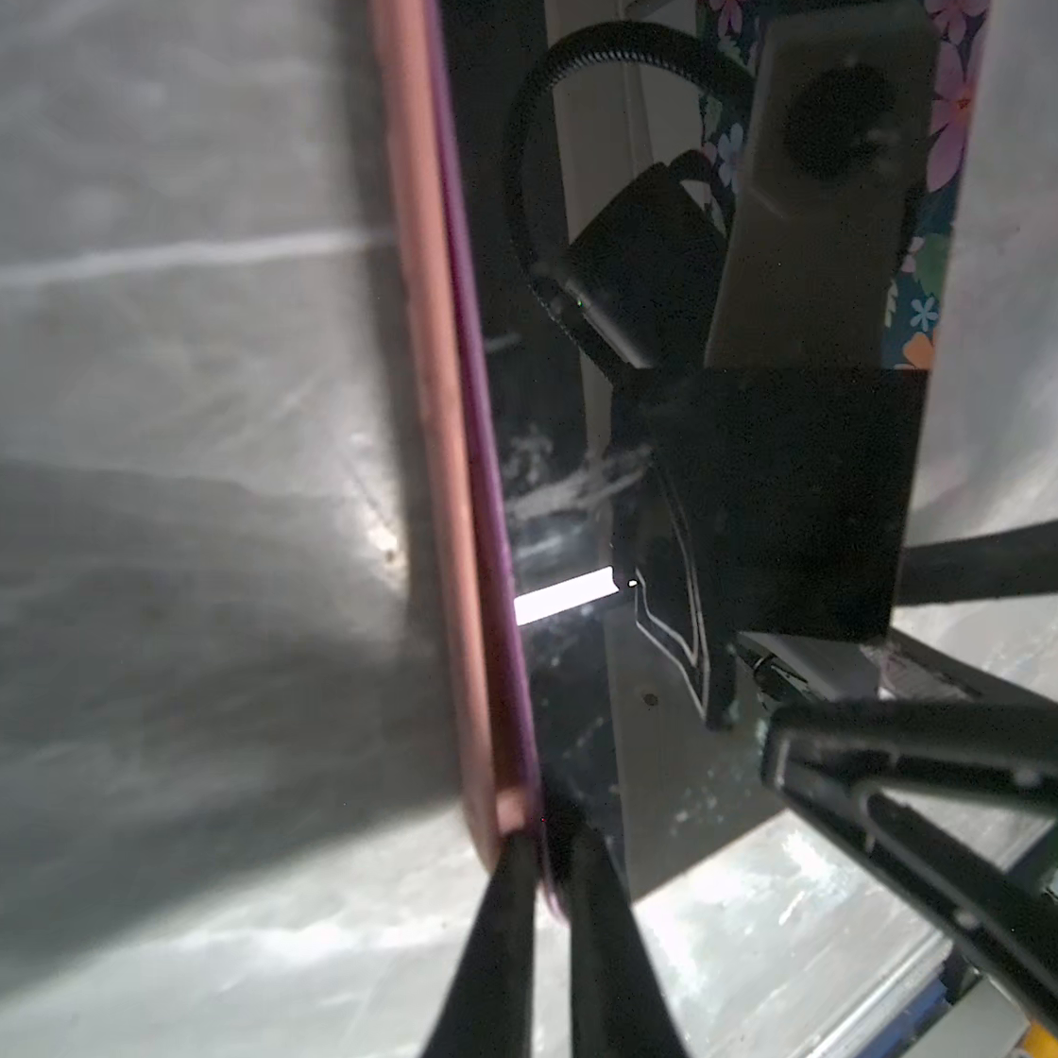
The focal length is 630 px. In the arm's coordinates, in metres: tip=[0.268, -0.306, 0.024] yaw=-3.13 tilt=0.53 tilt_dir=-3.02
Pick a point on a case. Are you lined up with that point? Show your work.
Case: pixel (434, 373)
Spot straight below the gripper: (536, 844)
Gap right in the image: about -0.010 m
Gap up in the image: about 0.069 m
Image right, in the arm's axes = (cos(yaw), sin(yaw)) = (cos(-3.13), sin(-3.13)) = (-1.000, -0.012)
Image up, in the arm's axes = (-sin(yaw), cos(yaw)) = (0.012, -1.000)
Move = gap right * image right + gap up * image up = -0.010 * (-1.000, -0.012) + 0.069 * (0.012, -1.000) = (0.011, -0.069) m
Target = tip + move = (0.268, -0.306) + (0.011, -0.069) = (0.279, -0.375) m
Length of the move = sqrt(0.011^2 + (-0.069)^2) = 0.070 m
Lined up (within 0.02 m)? 0.070 >= 0.02, so no
